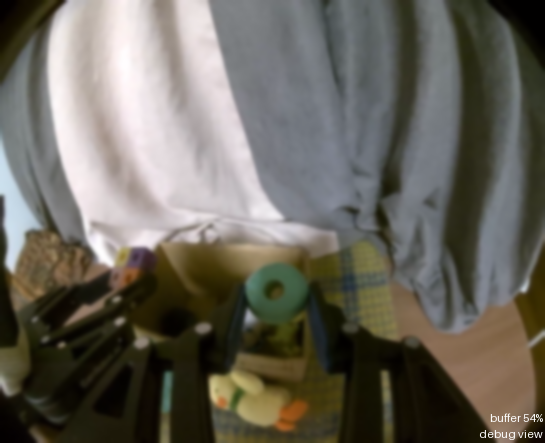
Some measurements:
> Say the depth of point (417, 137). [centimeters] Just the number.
20.1
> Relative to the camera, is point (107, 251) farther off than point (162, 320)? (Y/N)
Y
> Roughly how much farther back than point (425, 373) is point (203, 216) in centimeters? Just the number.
39.4
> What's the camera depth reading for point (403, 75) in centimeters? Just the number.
21.8
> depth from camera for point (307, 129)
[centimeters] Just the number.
26.1
